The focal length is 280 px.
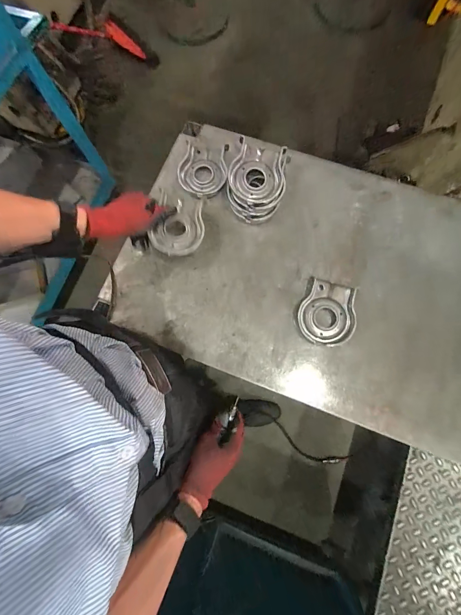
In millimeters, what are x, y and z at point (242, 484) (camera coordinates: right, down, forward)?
(54, 782, 1260)

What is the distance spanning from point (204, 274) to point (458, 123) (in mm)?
1110

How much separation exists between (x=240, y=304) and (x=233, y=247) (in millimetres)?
120

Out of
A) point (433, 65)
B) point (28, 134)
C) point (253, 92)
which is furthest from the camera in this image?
point (253, 92)

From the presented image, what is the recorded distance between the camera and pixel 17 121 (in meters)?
1.37

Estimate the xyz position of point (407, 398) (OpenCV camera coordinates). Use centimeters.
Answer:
(31.2, 15.8, 48.8)

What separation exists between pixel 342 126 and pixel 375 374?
1621mm

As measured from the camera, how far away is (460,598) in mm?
801

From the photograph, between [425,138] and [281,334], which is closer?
[281,334]

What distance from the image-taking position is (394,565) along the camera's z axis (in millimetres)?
829

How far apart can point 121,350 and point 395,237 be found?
56.2 centimetres

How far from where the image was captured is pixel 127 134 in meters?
1.73

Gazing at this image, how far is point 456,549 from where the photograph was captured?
812 millimetres

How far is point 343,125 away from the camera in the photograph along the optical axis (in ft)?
5.06

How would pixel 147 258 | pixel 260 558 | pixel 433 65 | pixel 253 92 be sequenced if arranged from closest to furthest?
pixel 147 258 < pixel 260 558 < pixel 433 65 < pixel 253 92

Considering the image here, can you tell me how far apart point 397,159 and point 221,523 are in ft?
5.26

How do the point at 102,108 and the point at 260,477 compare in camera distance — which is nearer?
the point at 260,477

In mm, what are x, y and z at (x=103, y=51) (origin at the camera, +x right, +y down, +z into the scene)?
(-721, -1457, 1507)

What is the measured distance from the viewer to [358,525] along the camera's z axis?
99.8 cm

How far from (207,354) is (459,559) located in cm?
97.9

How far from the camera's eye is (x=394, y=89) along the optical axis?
1.34 meters

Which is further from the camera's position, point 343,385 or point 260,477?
point 260,477

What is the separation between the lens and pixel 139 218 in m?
0.47
